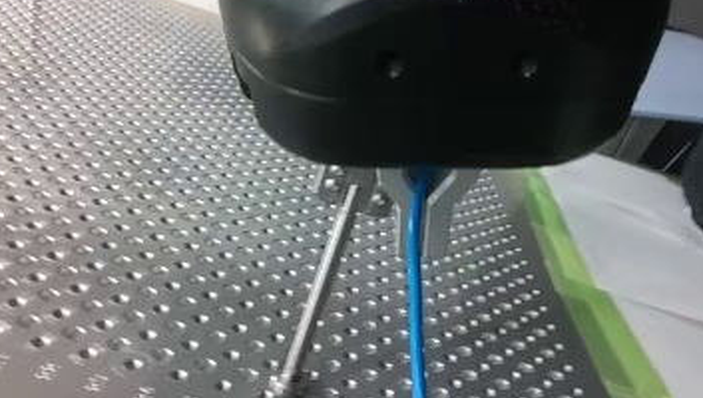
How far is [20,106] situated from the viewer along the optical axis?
44.7 centimetres

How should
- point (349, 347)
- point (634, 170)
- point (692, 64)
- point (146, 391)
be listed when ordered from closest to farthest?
point (146, 391) < point (349, 347) < point (634, 170) < point (692, 64)

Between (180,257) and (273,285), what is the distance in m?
0.055

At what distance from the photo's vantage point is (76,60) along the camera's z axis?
21.62 inches

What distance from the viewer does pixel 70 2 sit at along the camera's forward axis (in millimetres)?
684

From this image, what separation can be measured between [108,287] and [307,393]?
115 millimetres

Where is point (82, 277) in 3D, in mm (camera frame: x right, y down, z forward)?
(-136, 40, 313)

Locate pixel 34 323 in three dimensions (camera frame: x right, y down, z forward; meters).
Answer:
(-0.143, 0.056, 0.280)

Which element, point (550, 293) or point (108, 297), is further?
point (550, 293)

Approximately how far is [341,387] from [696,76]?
950 millimetres

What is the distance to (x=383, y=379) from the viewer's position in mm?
312

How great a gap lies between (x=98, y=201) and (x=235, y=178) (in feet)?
0.342

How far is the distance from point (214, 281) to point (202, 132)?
0.650 feet

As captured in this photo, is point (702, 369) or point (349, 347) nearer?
point (349, 347)

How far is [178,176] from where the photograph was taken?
430 mm

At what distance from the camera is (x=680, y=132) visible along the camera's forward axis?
1.241m

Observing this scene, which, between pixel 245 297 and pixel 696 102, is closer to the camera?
pixel 245 297

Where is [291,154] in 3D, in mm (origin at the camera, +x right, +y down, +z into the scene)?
(-51, -38, 519)

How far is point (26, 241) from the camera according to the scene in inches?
12.73

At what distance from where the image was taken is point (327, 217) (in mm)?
445

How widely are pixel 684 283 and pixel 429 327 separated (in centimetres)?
33.6

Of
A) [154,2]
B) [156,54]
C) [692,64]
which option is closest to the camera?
[156,54]

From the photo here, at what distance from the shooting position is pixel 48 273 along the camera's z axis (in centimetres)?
30.7
